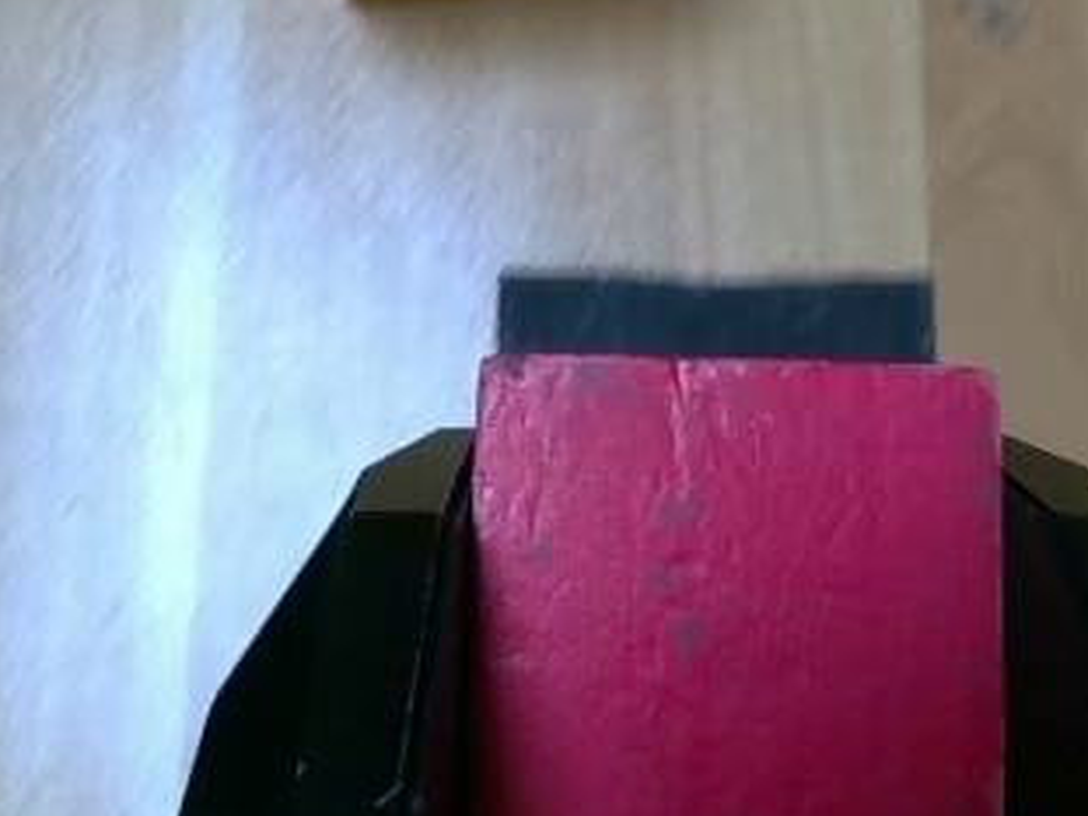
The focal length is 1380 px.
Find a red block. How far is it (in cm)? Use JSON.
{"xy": [736, 698], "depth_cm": 10.3}
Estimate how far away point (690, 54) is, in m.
0.165
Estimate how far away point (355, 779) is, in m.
0.081
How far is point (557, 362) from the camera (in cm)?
10.6
